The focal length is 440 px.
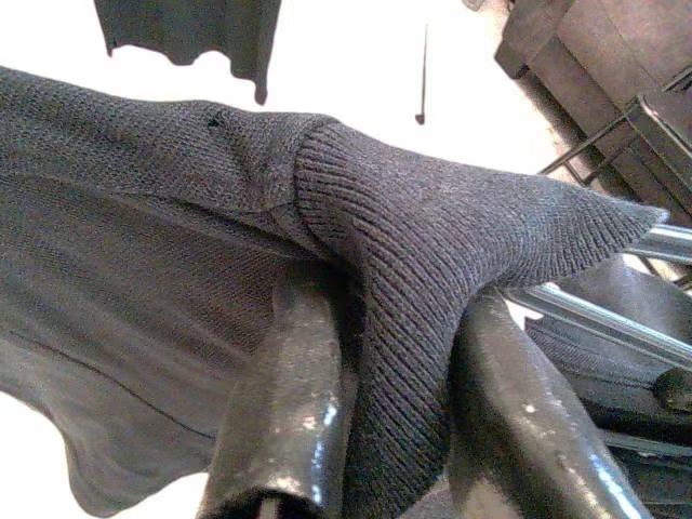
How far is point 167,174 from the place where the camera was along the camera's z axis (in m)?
0.075

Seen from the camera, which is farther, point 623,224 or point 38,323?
point 38,323

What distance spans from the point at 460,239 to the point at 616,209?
3.9cm

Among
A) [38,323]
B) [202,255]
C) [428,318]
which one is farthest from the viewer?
[38,323]

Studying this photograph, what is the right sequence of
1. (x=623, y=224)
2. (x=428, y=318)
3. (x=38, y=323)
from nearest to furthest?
(x=428, y=318) → (x=623, y=224) → (x=38, y=323)

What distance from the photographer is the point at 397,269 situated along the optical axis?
61 mm

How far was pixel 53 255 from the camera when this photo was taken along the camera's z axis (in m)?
0.115

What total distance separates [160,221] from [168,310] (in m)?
0.031

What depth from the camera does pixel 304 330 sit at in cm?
6.3

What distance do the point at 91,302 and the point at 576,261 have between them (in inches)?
4.95

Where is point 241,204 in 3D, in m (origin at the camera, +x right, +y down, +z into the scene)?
(-0.018, -0.009, 0.075)

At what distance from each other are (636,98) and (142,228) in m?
1.015

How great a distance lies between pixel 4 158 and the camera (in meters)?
0.082

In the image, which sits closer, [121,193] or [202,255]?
[121,193]

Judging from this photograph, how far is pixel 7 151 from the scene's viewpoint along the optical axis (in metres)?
0.081

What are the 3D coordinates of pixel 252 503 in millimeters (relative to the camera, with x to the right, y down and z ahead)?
(-11, 29, 51)

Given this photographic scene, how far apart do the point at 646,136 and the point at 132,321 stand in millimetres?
987

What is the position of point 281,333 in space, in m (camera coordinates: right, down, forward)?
(-0.010, 0.011, 0.064)

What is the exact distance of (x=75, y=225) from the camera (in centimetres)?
10.5

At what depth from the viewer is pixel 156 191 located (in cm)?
7.7

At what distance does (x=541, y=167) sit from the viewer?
4.039ft

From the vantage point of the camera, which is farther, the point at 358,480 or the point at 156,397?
the point at 156,397

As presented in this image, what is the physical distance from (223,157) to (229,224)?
15 mm
